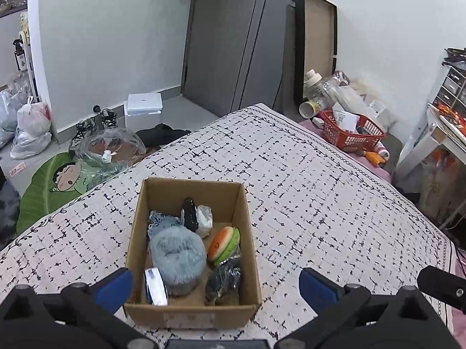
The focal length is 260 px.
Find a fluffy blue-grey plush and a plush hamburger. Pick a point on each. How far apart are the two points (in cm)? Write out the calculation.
Fluffy blue-grey plush: pixel (177, 251), depth ≈ 32.8 cm
Plush hamburger: pixel (223, 243), depth ≈ 34.7 cm
Offset in the image plane ≈ 6.0 cm
Depth offset = 34.7 - 32.8 = 1.9 cm
Distance = √(offset in the image plane² + depth offset²) = √(6.0² + 1.9²) = 6.3 cm
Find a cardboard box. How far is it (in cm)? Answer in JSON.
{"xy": [162, 195], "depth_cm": 38.5}
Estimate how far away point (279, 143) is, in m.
0.603
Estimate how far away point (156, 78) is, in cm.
139.4
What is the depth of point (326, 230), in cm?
45.8
